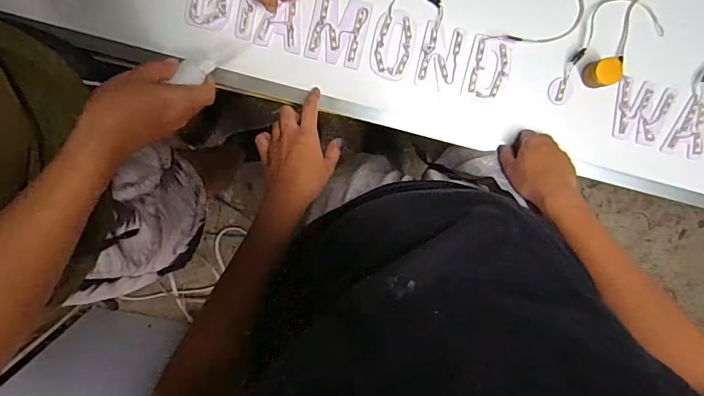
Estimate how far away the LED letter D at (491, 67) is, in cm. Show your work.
Edges: (496, 38), (482, 99)
True span ~ 8.0 cm
Span in pixels = sqrt((496 - 482)**2 + (99 - 38)**2) = 63 px
Focal length ~ 440 px
Depth = focal length * true span / span in pixels = 440 * 8.0 / 63 = 55.9 cm
